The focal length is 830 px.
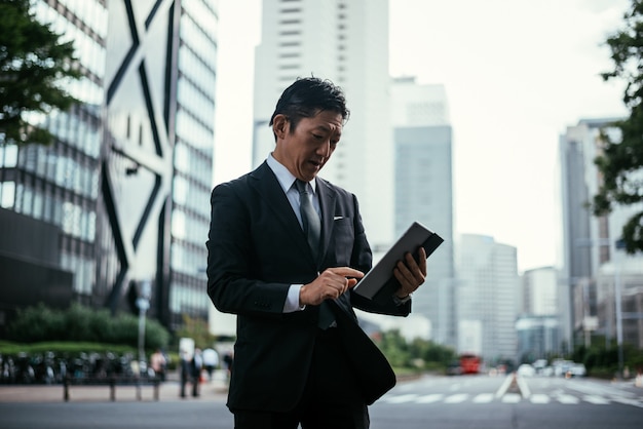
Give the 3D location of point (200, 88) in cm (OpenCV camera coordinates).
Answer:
(-1134, -1182, 7838)

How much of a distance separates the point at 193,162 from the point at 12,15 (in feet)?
202

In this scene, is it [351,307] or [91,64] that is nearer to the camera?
[351,307]

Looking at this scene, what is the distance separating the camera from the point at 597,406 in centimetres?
1838

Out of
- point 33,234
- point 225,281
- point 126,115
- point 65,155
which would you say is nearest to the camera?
point 225,281

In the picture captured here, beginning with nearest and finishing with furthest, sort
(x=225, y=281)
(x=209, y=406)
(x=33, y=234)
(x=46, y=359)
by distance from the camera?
(x=225, y=281) < (x=209, y=406) < (x=46, y=359) < (x=33, y=234)

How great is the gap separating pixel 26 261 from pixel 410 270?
40.4 m

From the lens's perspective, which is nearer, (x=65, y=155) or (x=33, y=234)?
(x=33, y=234)

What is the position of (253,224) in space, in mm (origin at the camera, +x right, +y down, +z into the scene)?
(-201, 29, 2449)

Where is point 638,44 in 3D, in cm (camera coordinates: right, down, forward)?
(731, -392, 1925)

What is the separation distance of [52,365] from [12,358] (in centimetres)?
149

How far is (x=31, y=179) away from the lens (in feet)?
147

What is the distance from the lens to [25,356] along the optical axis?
2973cm

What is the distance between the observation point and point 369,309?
8.74 ft

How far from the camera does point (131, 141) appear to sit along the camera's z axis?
60.5 meters

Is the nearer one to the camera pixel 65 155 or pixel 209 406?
pixel 209 406

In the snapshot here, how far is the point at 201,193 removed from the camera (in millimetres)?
78562

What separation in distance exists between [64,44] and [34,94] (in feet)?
3.82

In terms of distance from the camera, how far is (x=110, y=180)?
55812 millimetres

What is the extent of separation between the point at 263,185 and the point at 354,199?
0.37m

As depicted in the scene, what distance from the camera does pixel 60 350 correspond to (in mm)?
34812

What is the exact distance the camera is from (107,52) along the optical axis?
55.9m

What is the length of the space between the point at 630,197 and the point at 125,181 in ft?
142
